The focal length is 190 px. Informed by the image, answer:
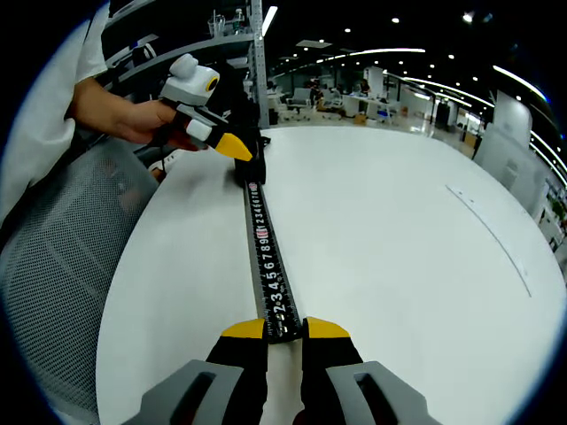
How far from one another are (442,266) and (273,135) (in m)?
0.539

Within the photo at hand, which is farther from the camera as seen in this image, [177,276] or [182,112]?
[182,112]

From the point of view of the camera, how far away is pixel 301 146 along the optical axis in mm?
424

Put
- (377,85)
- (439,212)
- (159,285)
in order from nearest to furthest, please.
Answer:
1. (159,285)
2. (439,212)
3. (377,85)

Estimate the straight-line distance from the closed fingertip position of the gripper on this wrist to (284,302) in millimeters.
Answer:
11

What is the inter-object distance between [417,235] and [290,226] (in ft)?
0.511

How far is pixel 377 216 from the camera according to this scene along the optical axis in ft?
0.702

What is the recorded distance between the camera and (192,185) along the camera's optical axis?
12.07 inches

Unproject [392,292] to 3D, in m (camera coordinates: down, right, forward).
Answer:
(0.059, 0.092, 0.137)

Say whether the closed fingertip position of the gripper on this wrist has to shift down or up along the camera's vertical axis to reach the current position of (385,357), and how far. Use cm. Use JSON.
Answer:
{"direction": "down", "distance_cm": 3.3}

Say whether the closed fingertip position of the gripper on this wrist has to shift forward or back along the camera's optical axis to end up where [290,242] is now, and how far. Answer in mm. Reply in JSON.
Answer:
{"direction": "forward", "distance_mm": 67}

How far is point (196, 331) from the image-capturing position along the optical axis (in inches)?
4.59

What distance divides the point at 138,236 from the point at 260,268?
19.6 centimetres

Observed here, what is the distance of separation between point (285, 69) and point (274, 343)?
6.115m

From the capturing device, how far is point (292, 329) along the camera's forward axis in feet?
0.338

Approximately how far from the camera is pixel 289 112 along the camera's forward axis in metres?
4.210

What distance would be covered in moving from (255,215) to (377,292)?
0.147 m

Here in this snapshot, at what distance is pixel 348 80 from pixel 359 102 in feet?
4.718

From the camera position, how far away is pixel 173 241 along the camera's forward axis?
0.198 metres

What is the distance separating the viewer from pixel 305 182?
285mm

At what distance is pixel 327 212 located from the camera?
0.227 meters

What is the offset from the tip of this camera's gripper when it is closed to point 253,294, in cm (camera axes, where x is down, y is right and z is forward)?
(-0.4, -3.1, 2.1)

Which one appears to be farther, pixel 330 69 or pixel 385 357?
pixel 330 69

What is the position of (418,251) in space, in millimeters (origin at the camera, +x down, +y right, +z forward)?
(29, 145, 167)

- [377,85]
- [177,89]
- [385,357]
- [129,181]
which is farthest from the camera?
[377,85]

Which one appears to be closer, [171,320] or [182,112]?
[171,320]

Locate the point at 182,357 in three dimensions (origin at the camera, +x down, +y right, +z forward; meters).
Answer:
(0.098, -0.077, 0.098)
